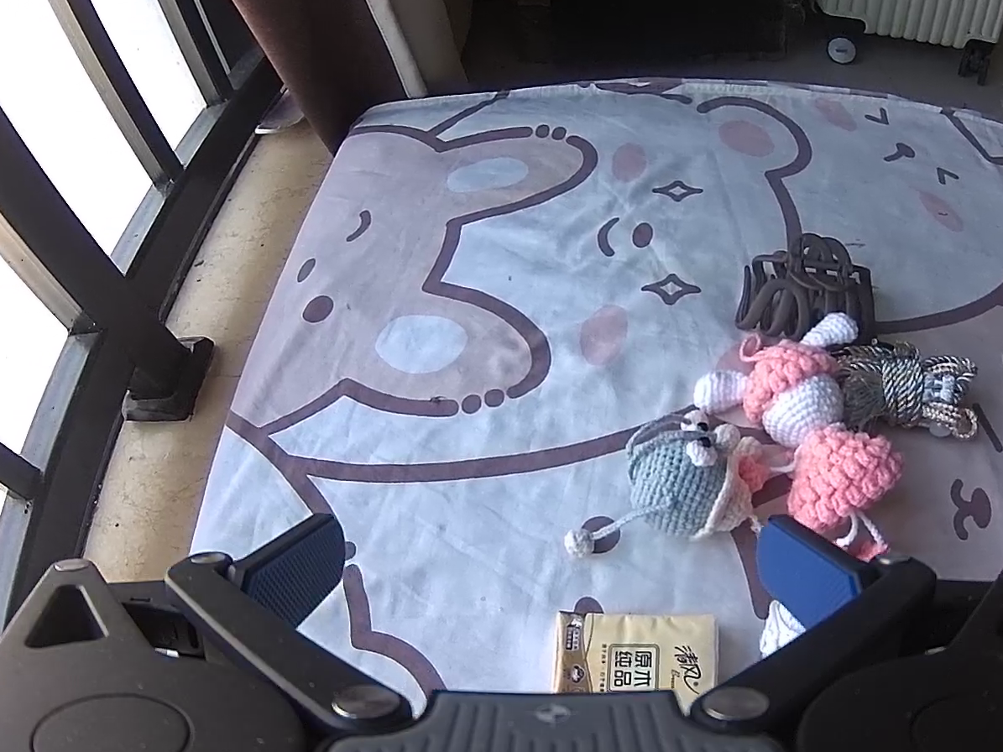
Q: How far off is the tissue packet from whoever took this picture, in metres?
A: 0.262 m
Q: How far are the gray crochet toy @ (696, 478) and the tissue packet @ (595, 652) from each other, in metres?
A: 0.092 m
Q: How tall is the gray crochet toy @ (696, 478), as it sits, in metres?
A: 0.053 m
